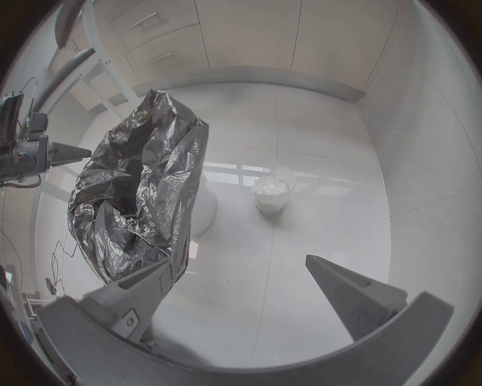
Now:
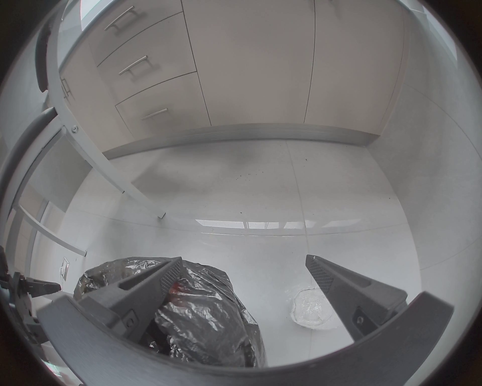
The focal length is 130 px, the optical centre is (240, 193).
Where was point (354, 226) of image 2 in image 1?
[322, 153]
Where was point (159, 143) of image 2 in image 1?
[162, 85]
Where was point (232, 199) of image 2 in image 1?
[221, 122]
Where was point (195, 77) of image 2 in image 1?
[198, 28]
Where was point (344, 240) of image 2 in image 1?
[310, 160]
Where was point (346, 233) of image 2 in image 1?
[313, 156]
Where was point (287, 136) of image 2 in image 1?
[277, 81]
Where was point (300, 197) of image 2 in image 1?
[277, 125]
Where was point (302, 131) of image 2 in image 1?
[291, 78]
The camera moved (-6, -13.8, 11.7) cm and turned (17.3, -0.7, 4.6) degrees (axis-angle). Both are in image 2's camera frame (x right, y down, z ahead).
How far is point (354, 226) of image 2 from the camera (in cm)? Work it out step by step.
In image 1: (322, 153)
Lens distortion: too large to triangulate
Estimated depth ≈ 31.4 cm
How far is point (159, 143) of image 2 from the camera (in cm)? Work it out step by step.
In image 1: (162, 85)
Lens distortion: too large to triangulate
Estimated depth ≈ 64.2 cm
